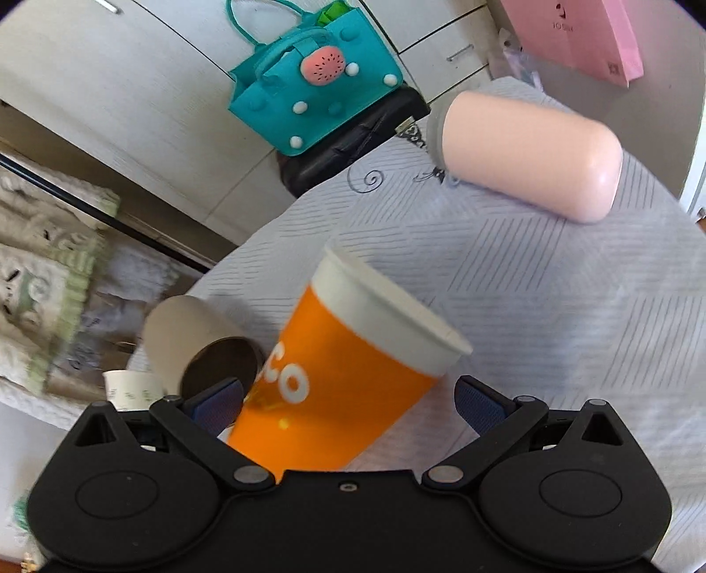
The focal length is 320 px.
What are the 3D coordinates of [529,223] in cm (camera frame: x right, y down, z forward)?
(10.8, -4.9, 16.7)

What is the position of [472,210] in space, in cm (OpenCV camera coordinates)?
(8.0, -6.1, 19.0)

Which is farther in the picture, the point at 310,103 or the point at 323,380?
the point at 310,103

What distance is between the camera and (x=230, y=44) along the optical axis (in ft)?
1.608

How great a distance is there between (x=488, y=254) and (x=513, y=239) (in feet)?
0.059

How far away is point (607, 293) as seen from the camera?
13.1 centimetres

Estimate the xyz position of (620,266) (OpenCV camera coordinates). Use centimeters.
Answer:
(14.7, -2.2, 13.0)

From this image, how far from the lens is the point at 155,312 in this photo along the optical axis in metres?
0.228

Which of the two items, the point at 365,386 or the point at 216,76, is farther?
the point at 216,76

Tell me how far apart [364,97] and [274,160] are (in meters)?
0.313

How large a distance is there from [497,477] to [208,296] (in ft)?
1.034

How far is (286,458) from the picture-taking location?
131 millimetres

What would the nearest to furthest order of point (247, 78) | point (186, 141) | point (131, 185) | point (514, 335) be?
point (514, 335) → point (247, 78) → point (186, 141) → point (131, 185)

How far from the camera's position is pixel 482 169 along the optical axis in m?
0.166

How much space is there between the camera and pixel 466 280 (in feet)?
0.588

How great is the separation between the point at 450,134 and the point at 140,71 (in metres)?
0.689

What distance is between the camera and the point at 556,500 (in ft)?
0.142

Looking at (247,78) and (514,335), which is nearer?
(514,335)

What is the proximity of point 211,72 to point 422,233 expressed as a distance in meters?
0.645

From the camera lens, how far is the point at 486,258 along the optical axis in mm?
176

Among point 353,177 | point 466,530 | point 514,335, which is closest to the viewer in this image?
point 466,530

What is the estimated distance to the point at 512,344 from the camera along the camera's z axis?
153 millimetres

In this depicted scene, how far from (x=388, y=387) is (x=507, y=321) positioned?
0.083 m
